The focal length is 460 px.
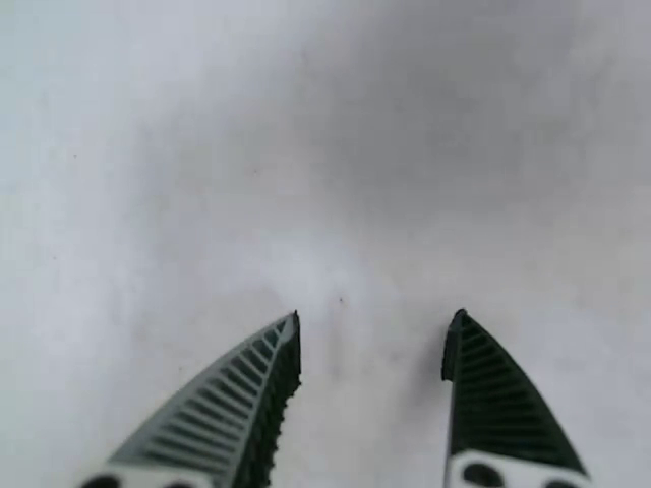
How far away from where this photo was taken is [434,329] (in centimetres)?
14.5

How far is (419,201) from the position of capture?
0.151 meters

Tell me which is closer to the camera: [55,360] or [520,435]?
[520,435]

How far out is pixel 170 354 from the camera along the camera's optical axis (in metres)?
0.177

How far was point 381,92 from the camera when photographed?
15.9 centimetres

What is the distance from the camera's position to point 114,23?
0.671ft

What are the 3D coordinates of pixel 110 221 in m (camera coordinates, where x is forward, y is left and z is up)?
(0.194, 0.090, 0.009)

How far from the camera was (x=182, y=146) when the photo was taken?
0.608 ft

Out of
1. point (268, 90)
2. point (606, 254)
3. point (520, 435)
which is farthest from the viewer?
point (268, 90)

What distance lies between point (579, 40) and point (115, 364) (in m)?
0.201

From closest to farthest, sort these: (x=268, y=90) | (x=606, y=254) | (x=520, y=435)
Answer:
1. (x=520, y=435)
2. (x=606, y=254)
3. (x=268, y=90)

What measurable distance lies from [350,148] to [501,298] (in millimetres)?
70

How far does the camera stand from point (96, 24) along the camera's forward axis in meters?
0.208

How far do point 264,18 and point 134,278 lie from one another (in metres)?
0.115

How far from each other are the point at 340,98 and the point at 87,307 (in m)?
0.134

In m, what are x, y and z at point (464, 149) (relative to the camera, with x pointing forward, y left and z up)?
(0.148, -0.045, 0.030)

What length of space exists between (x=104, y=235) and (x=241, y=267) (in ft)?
0.221

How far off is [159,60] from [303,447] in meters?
0.163

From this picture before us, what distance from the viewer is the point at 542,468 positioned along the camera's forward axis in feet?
0.246

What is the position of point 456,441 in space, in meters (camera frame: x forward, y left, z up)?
(0.080, -0.023, -0.035)

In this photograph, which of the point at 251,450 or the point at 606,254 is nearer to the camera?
the point at 251,450

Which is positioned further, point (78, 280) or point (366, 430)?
point (78, 280)

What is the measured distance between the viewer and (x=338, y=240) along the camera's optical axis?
0.522ft
